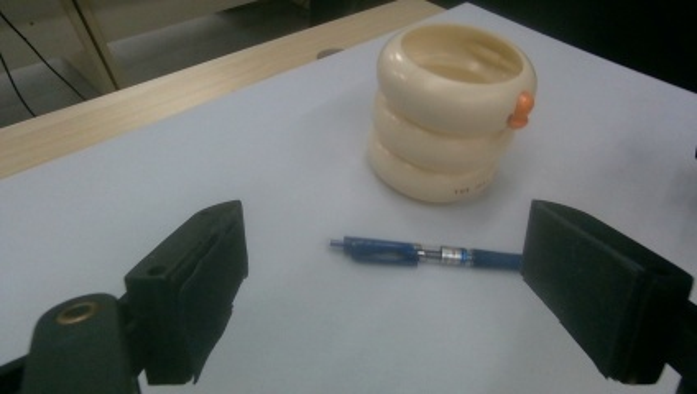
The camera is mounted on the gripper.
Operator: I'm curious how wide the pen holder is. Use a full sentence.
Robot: The span of the pen holder from edge to edge is 3.8 inches.
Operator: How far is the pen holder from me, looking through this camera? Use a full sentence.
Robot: From where the picture was taken, the pen holder is about 8.9 inches away.
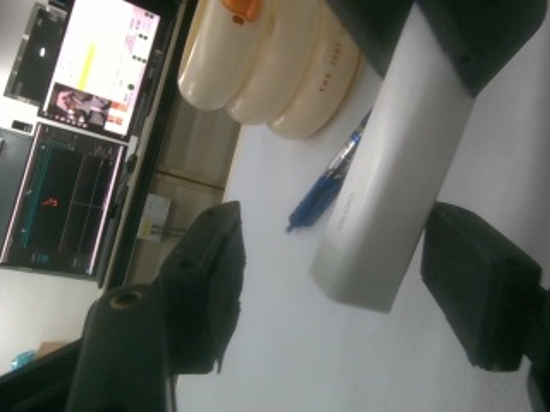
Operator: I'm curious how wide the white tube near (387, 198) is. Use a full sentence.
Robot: The span of the white tube near (387, 198) from edge to edge is 0.9 inches.
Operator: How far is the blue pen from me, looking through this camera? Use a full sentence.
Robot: From where the picture was taken, the blue pen is about 8.9 inches away.
